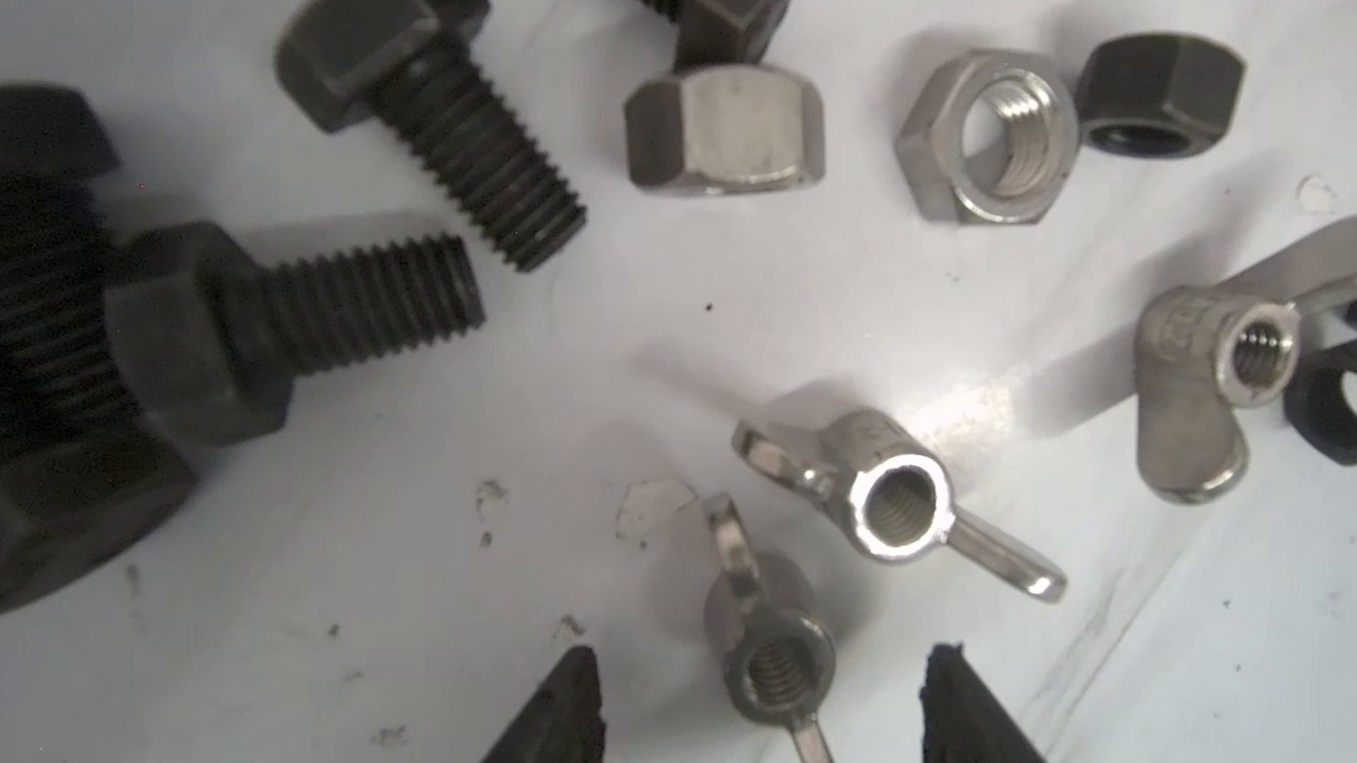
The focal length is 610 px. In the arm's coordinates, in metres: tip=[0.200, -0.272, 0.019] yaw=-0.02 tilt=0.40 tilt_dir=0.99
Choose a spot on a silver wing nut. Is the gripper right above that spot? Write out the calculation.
Silver wing nut: at (779, 670)
Going straight down, the gripper lands at: (759, 689)
Gap right in the image: about 0.003 m
Gap up in the image: about 0.003 m
Image right, in the arm's axes = (cos(yaw), sin(yaw)) = (cos(-0.02), sin(-0.02)) = (1.000, -0.020)
Image up, in the arm's axes = (-sin(yaw), cos(yaw)) = (0.020, 1.000)
Move = gap right * image right + gap up * image up = 0.003 * (1.000, -0.020) + 0.003 * (0.020, 1.000) = (0.003, 0.003) m
New position = tip + move = (0.200, -0.272) + (0.003, 0.003) = (0.203, -0.269) m
Length of the move = sqrt(0.003^2 + 0.003^2) = 0.004 m
Lined up (within 0.02 m)? 0.004 < 0.02, so yes
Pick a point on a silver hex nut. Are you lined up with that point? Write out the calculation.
Silver hex nut: at (988, 136)
Going straight down, the gripper lands at: (759, 689)
Gap right in the image: about 0.041 m
Gap up in the image: about 0.080 m
Image right, in the arm's axes = (cos(yaw), sin(yaw)) = (cos(-0.02), sin(-0.02)) = (1.000, -0.020)
Image up, in the arm's axes = (-sin(yaw), cos(yaw)) = (0.020, 1.000)
Move = gap right * image right + gap up * image up = 0.041 * (1.000, -0.020) + 0.080 * (0.020, 1.000) = (0.043, 0.079) m
New position = tip + move = (0.200, -0.272) + (0.043, 0.079) = (0.243, -0.193) m
Length of the move = sqrt(0.043^2 + 0.079^2) = 0.090 m
Lined up (within 0.02 m)? 0.090 >= 0.02, so no
